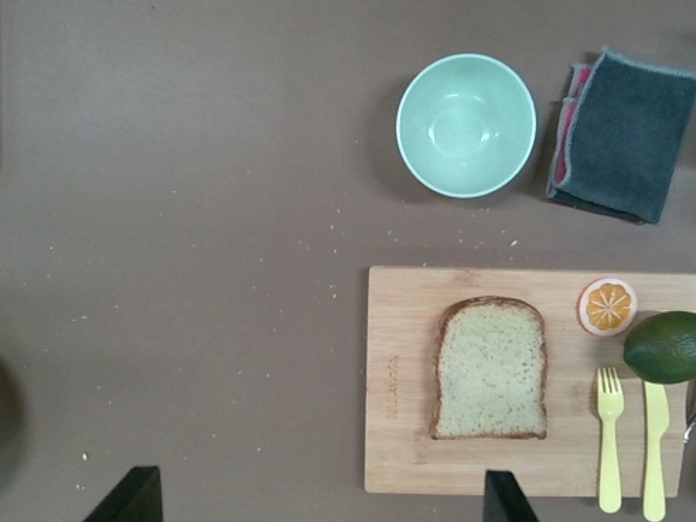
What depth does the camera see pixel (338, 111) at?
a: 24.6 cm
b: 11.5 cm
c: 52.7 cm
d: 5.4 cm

c

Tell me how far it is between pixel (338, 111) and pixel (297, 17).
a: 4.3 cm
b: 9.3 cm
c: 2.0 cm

b

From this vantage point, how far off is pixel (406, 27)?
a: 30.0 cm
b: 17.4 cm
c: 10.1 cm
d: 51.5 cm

d

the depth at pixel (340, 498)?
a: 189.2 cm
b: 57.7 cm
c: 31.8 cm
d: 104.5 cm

b

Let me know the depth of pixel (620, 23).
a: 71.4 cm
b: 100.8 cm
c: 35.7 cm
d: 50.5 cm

d

